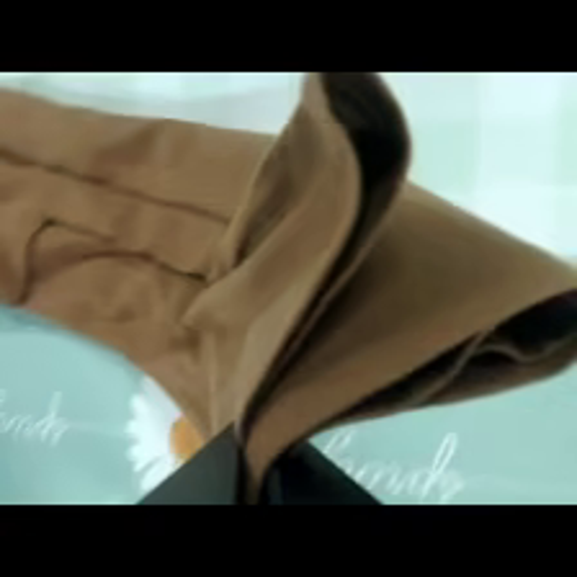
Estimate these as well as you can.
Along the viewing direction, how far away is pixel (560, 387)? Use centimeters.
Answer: 32.6cm
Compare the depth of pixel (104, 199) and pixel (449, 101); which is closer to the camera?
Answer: pixel (449, 101)
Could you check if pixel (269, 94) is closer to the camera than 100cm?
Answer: yes
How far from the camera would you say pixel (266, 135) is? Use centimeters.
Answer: 37.4cm
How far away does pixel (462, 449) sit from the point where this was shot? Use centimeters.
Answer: 35.3cm
